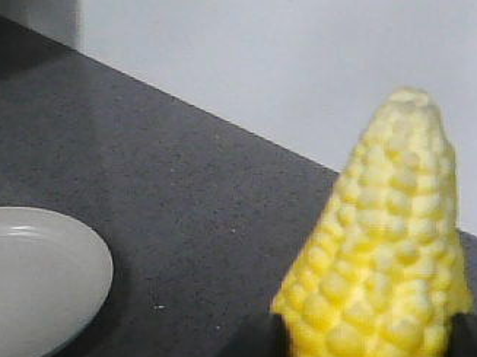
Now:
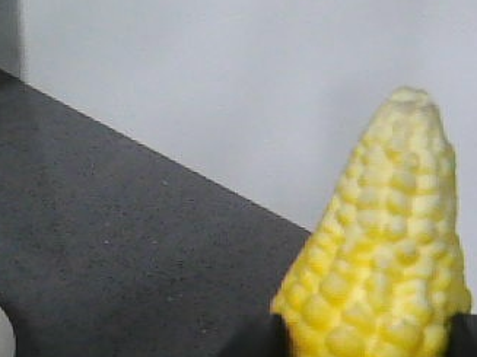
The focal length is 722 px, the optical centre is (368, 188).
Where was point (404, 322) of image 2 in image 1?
moved
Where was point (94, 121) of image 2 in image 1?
[146, 86]
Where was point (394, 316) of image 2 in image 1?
moved
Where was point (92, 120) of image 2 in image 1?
[145, 85]
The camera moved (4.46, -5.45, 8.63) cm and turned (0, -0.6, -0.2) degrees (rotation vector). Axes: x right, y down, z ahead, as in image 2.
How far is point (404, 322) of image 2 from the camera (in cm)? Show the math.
Match in image 1: it moved, so can't triangulate
Depth ≈ 10.2 cm
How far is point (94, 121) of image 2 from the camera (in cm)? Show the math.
Match in image 1: (146, 86)
Lens distortion: small
Without the rotation = (146, 86) rotated by (0, 0.6, 0.2) degrees = (155, 86)
Parallax in x = 155 - 94 = 61 px
Pixels from centre = 155 - 368 = -213 px
Depth = (focal length * move right - pixels from centre * move ahead) / parallax = (722 * 4.46 - (-213) * 8.63) / 61 = (3220.12 - (-1838.19)) / 61 = 5058.31 / 61 = 82.9 cm
